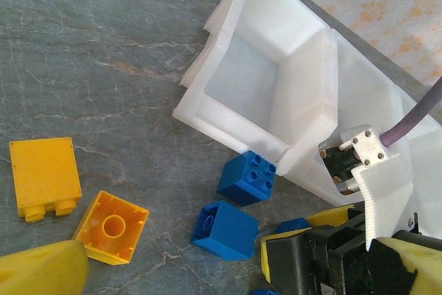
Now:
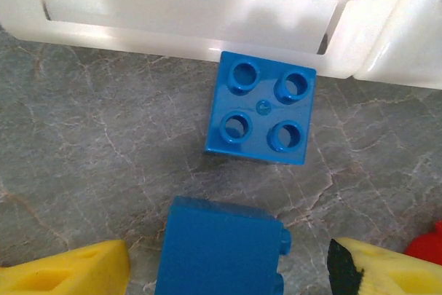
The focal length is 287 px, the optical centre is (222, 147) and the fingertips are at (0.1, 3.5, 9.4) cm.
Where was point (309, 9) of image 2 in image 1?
[276, 147]
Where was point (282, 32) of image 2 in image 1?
[266, 151]
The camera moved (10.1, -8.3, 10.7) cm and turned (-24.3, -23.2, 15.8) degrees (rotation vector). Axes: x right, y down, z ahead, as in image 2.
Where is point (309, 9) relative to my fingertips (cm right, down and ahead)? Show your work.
Same point in image 1: (276, 147)
Lens distortion: small
Corrected for the turn = (276, 147) rotated by (24.3, 23.2, -15.8) degrees = (408, -37)
Disparity in x = 408 - 309 = 99 px
Pixels from centre = 408 - 222 = 186 px
Depth = (focal length * move right - pixels from centre * move ahead) / disparity = (287 * 10.1 - 186 * 10.7) / 99 = (2898.7 - 1990.2) / 99 = 908.5 / 99 = 9.2 cm
Right of the camera = (x - centre x) * depth / focal length = (309 - 222) * 9.2 / 287 = 2.8 cm
Down from the camera = (y - centre y) * depth / focal length = (9 - 147) * 9.2 / 287 = -4.4 cm
Offset = (right, down, depth) - fingertips = (2.8, -4.4, 9.2) - (0.1, 3.5, 9.4) = (2.7, -7.9, -0.2) cm
Between the fingers? no
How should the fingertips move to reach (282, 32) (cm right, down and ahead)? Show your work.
Same point in image 1: (266, 151)
Lens distortion: small
Corrected for the turn = (266, 151) rotated by (24.3, 23.2, -15.8) degrees = (393, -25)
Disparity in x = 393 - 282 = 111 px
Pixels from centre = 393 - 222 = 171 px
Depth = (focal length * move right - pixels from centre * move ahead) / disparity = (287 * 10.1 - 171 * 10.7) / 111 = (2898.7 - 1829.7) / 111 = 1069 / 111 = 9.6 cm
Right of the camera = (x - centre x) * depth / focal length = (282 - 222) * 9.6 / 287 = 2.0 cm
Down from the camera = (y - centre y) * depth / focal length = (32 - 147) * 9.6 / 287 = -3.8 cm
Offset = (right, down, depth) - fingertips = (2.0, -3.8, 9.6) - (0.1, 3.5, 9.4) = (1.9, -7.3, 0.2) cm
Between the fingers? no
